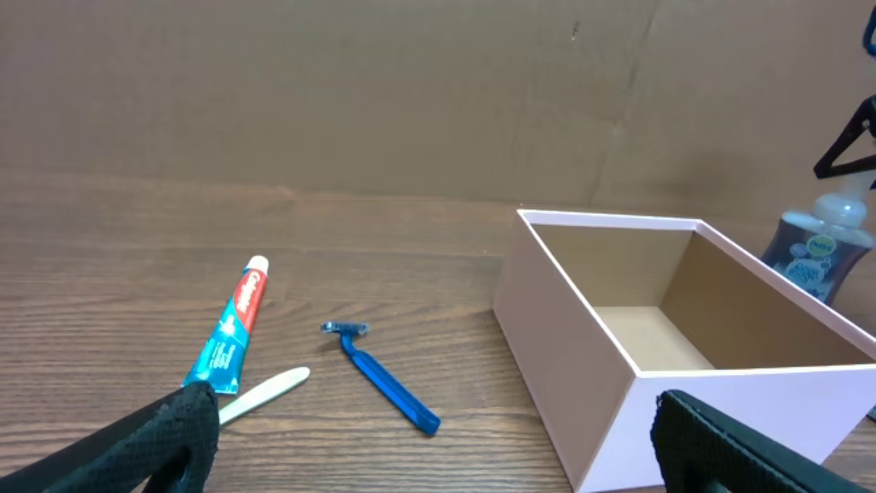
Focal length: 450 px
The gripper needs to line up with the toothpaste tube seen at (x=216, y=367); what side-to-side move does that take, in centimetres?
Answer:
14.9 centimetres left
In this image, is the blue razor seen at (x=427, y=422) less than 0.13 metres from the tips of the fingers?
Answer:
no
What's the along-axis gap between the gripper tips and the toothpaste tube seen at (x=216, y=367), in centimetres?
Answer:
around 15.9 centimetres
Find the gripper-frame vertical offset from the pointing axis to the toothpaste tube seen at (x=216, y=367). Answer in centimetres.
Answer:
12.9 centimetres down
